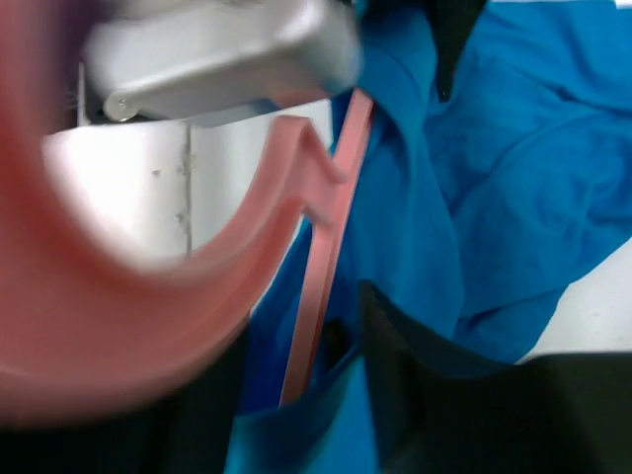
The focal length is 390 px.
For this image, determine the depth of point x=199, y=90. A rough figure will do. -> About 68 millimetres from the camera.
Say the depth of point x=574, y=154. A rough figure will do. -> It's about 316 millimetres away.
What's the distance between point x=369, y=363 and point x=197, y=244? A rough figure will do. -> 232 millimetres or so.
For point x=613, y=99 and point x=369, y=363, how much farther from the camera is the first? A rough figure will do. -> Looks like 203 millimetres.
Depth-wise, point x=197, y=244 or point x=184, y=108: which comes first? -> Closer: point x=184, y=108
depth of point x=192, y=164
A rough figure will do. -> Looks like 332 millimetres.
